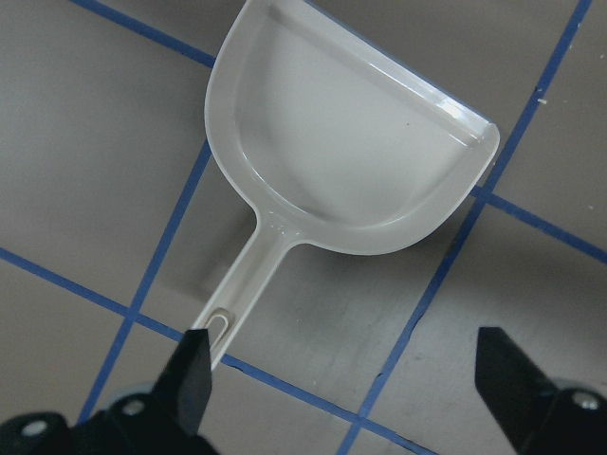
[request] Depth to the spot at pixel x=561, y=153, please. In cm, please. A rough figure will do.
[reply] Somewhere near 42cm.
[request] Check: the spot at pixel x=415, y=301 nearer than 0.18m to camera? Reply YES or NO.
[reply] NO
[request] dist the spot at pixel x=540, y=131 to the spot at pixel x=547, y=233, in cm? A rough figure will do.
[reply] roughly 10cm
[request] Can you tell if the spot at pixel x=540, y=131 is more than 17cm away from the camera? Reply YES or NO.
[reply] YES
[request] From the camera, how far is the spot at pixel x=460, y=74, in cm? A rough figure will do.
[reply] It's roughly 41cm from the lens.
